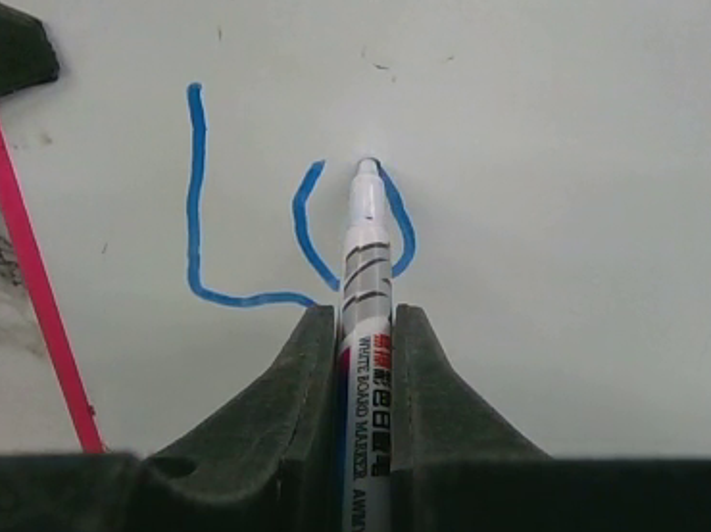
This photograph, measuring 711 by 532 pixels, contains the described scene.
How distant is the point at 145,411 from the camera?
0.697ft

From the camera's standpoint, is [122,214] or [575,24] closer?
[575,24]

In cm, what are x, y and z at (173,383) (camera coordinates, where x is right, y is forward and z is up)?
(-4.9, 20.8, -3.1)

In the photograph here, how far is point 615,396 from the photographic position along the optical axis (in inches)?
8.27

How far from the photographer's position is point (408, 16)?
0.160 metres

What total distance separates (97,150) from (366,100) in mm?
63

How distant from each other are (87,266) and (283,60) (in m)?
0.072

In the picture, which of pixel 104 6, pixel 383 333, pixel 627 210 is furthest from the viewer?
pixel 627 210

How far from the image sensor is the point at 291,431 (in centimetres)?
8.8

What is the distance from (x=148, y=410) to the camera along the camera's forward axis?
212 millimetres

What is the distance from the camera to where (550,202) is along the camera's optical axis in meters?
0.182

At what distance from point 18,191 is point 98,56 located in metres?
0.039

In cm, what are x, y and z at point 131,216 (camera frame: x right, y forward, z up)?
(-5.3, 18.4, 1.2)

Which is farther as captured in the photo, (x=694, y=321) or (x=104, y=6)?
(x=694, y=321)

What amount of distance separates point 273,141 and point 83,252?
5.6cm

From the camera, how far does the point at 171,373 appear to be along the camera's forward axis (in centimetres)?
20.6

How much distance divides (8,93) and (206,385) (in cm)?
8.9

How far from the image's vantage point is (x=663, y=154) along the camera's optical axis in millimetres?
176

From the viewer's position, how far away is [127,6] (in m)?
0.160

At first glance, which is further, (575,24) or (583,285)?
(583,285)

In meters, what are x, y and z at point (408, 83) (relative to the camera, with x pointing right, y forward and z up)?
(0.012, 0.168, 0.041)

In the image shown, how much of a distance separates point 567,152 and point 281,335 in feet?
0.284

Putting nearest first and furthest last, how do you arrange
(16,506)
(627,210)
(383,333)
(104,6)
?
(16,506), (383,333), (104,6), (627,210)
